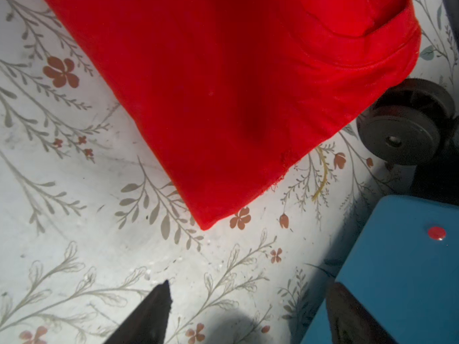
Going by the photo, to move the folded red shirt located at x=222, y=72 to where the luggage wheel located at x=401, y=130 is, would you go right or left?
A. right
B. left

A

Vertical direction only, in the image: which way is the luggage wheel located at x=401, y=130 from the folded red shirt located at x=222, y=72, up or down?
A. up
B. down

B

